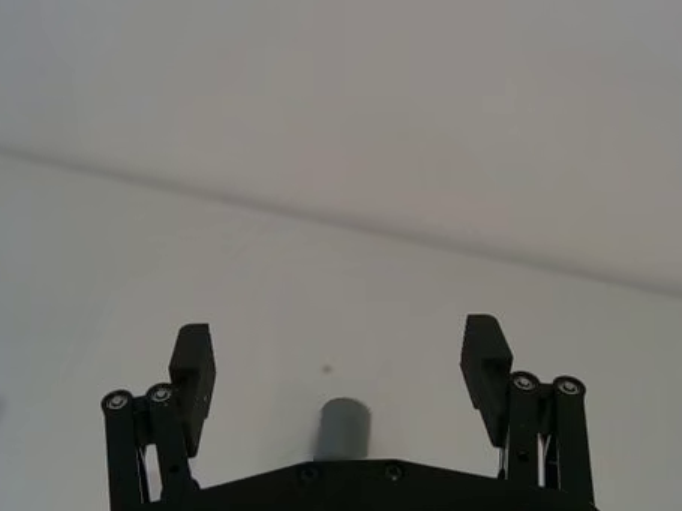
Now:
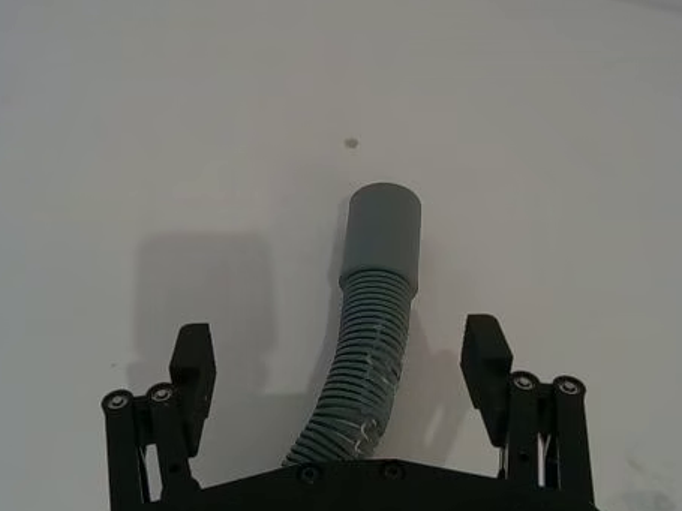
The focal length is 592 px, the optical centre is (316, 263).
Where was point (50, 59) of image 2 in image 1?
[116, 306]
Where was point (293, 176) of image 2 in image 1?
[282, 392]
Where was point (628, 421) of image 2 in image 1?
out of view
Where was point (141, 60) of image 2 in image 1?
[180, 308]
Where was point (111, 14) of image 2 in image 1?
[161, 275]
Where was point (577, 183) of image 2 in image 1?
hidden
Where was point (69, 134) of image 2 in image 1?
[126, 359]
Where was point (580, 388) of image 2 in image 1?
on the gripper
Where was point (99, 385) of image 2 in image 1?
out of view
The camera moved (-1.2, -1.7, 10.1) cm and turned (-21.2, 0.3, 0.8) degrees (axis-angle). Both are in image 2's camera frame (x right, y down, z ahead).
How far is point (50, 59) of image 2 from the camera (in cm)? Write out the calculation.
Match in image 1: (116, 306)
Lens distortion: small
Corrected for the turn = (116, 306) rotated by (21.2, -0.3, -0.8) degrees = (103, 84)
Disparity in x = 103 − 50 = 53 px
Pixels from centre = 103 − 316 = -213 px
Depth = (focal length × move right − pixels from centre × move ahead) ÷ disparity = (592 × (-1.2) − (-213) × 10.1) ÷ 53 = (-710.4 − (-2151.3)) ÷ 53 = 1440.9 ÷ 53 = 27.2 cm
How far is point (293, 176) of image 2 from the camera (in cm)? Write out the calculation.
Match in image 1: (282, 392)
Lens distortion: small
Corrected for the turn = (282, 392) rotated by (21.2, -0.3, -0.8) degrees = (279, 171)
Disparity in x = 279 − 293 = -14 px
Pixels from centre = 279 − 316 = -37 px
Depth = (focal length × move right − pixels from centre × move ahead) ÷ disparity = (592 × (-1.2) − (-37) × 10.1) ÷ (-14) = (-710.4 − (-373.7)) ÷ (-14) = -336.7 ÷ (-14) = 24.1 cm
